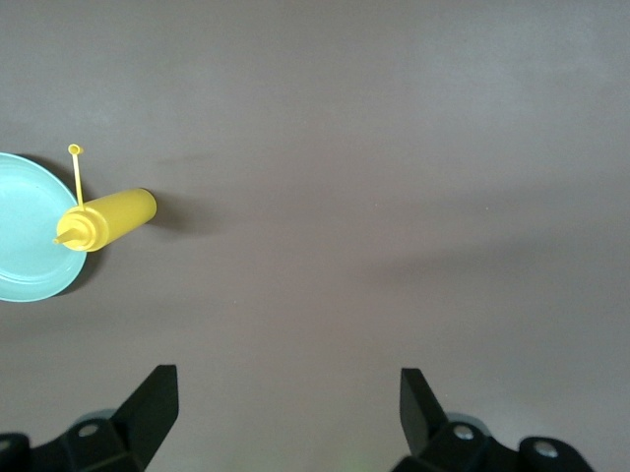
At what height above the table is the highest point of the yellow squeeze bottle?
~0.165 m
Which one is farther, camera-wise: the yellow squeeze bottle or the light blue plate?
the light blue plate
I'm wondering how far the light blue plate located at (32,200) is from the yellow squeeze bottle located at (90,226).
~0.206 m
